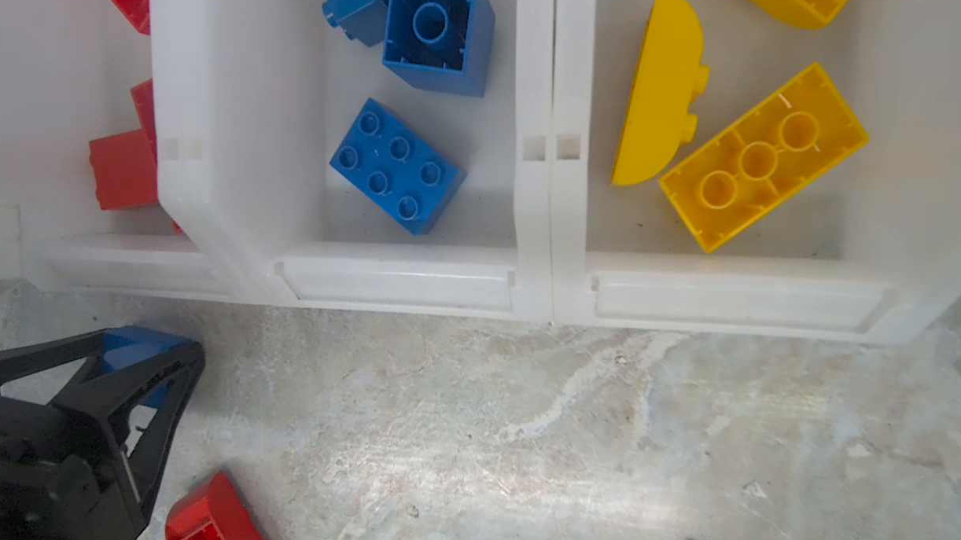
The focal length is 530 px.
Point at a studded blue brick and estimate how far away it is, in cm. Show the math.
Position in the image: (384, 159)
Edges: (349, 129), (444, 207)
Apparent size = √((444 − 349)² + (207 − 129)²) = 123 px
Real size ≈ 5.1 cm
Depth = focal length × real size / apparent size = 530 × 5.1 / 123 = 22.0 cm
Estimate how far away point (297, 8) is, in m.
0.22
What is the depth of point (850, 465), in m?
0.22
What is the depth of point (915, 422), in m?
0.21
